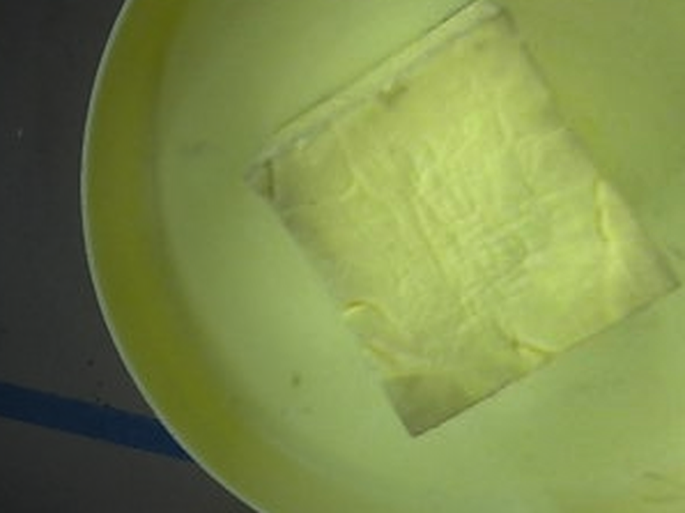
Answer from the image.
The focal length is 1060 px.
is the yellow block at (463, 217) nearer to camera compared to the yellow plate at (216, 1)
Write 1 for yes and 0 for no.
1
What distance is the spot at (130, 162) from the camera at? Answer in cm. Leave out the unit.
25.1
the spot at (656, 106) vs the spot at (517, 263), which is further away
spot at (656, 106)
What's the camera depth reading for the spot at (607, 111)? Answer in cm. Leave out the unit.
25.2
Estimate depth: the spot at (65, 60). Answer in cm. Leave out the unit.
25.5
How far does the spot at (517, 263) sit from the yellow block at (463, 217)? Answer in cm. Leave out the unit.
1.4
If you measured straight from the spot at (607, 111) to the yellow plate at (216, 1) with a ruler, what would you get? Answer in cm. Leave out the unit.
9.4
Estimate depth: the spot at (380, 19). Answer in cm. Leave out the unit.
24.8
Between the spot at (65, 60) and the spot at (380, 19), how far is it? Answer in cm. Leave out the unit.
7.6
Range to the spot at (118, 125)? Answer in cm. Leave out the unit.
24.4
